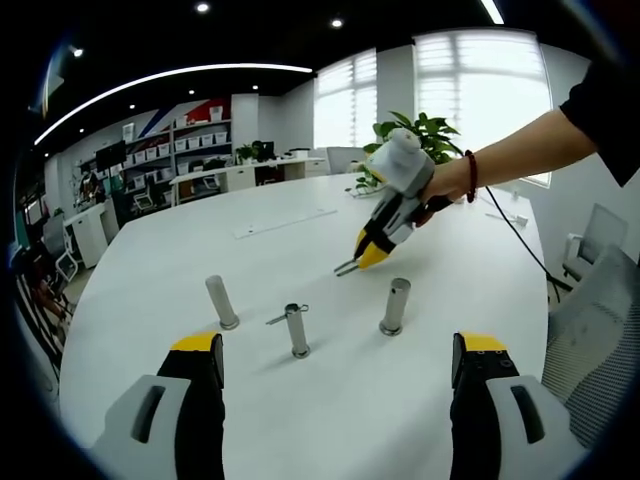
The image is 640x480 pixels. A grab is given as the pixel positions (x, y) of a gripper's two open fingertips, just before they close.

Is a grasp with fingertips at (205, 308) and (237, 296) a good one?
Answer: Yes

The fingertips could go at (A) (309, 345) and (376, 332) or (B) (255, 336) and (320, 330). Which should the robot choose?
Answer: B

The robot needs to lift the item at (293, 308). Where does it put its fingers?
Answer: [[272, 313], [310, 355]]

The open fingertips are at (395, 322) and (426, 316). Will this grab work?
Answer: No

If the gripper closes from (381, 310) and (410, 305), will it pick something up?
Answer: Yes

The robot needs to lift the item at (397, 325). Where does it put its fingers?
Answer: [[371, 316], [415, 296]]

